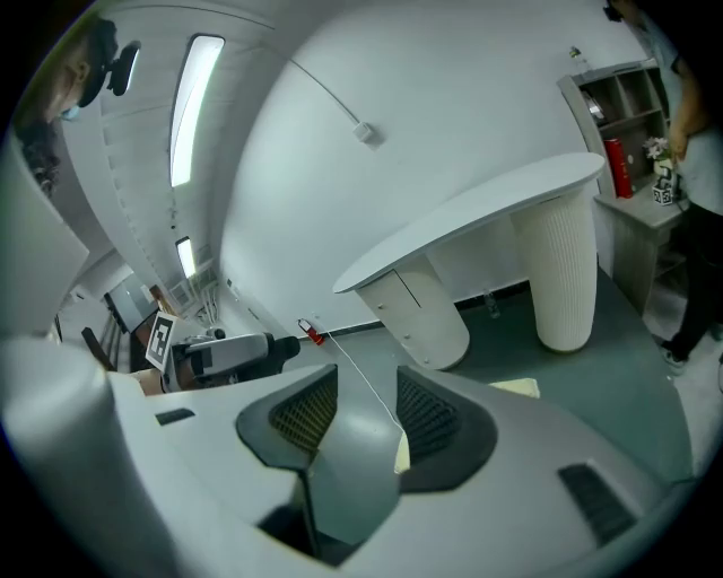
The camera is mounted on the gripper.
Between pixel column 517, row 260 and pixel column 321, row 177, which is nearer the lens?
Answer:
Pixel column 517, row 260.
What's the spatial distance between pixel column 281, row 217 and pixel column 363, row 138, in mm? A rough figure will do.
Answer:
Approx. 999 mm.
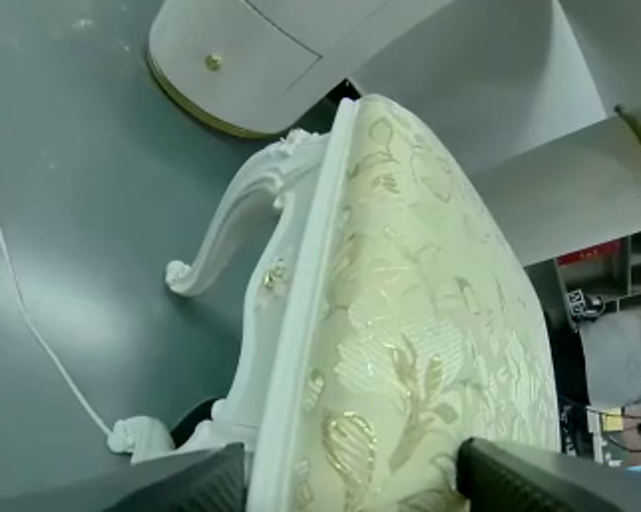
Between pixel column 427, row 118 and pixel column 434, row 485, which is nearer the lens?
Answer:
Pixel column 434, row 485.
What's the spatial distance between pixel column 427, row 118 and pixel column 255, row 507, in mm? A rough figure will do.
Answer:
Approx. 737 mm.
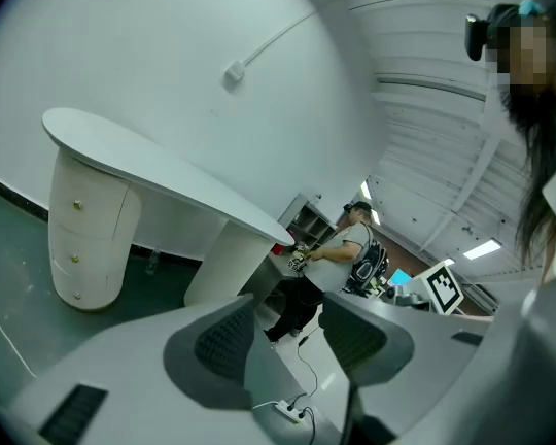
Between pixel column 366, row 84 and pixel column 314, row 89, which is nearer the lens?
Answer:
Pixel column 314, row 89.
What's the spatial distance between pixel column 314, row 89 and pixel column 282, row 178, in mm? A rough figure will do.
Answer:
Approx. 804 mm.
